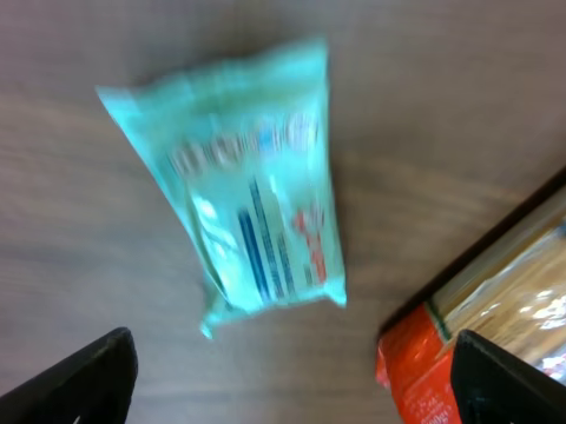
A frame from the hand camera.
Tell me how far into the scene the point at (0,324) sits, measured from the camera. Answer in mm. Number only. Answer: 212
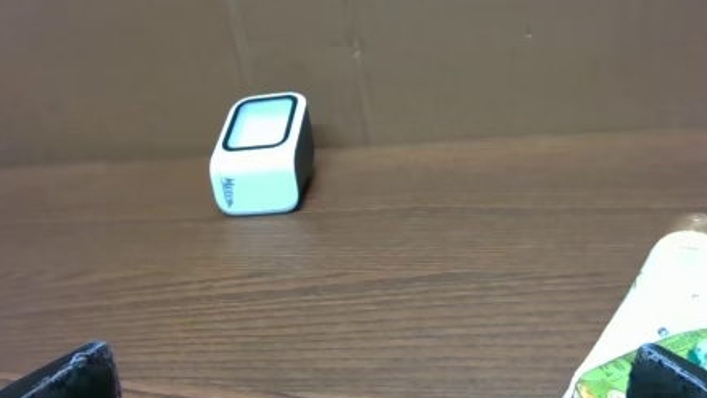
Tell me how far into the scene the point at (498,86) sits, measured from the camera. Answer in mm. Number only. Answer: 591
